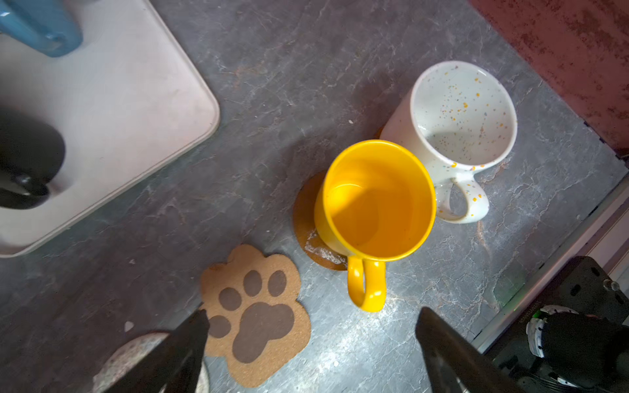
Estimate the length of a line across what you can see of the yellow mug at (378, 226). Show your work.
Physical size: about 7.6 cm
Endpoints: (319, 188), (416, 250)
Size in pixels = sqrt((416 - 319)^2 + (250 - 188)^2) = 115 px
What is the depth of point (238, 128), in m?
0.277
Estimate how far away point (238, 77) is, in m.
0.291
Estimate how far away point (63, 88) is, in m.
0.271
